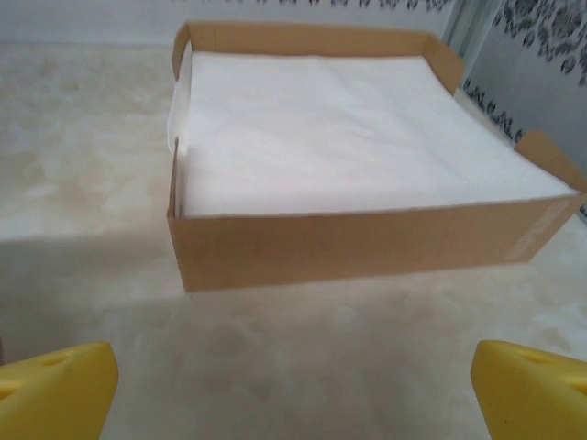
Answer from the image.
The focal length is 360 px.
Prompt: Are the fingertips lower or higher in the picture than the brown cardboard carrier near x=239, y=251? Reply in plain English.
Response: The fingertips are lower in the picture.

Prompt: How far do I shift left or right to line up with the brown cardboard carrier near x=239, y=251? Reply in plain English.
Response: 25 mm left, approximately.

